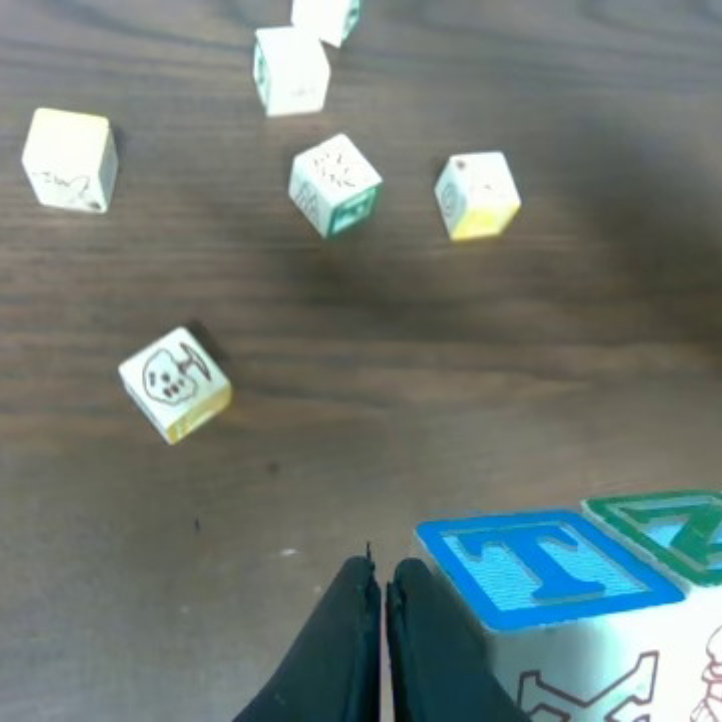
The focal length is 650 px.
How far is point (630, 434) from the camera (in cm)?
32.0
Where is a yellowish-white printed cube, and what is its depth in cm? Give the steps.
Location: (476, 191)
Edges: (463, 155), (490, 234)
Apparent span = √((490 − 463)² + (234 − 155)²) = 83 px
Real span ≈ 4.2 cm
Depth = focal length × real span / apparent span = 650 × 4.2 / 83 = 32.9 cm
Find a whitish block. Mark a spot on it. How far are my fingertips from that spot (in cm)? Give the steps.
Where the fingertips would meet: pixel (383, 592), depth ≈ 9.5 cm
Whitish block: pixel (71, 151), depth ≈ 27.1 cm
Forward = object depth − fingertip depth = 27.1 − 9.5 = 17.6 cm
Right of the fingertips ≈ -13.2 cm
Down from the fingertips ≈ -12.2 cm
Total distance = √(forward² + right² + down²) = √(17.6² + (-13.2)² + (-12.2)²) = 25.2 cm
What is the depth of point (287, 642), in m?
0.252
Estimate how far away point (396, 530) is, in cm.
27.7
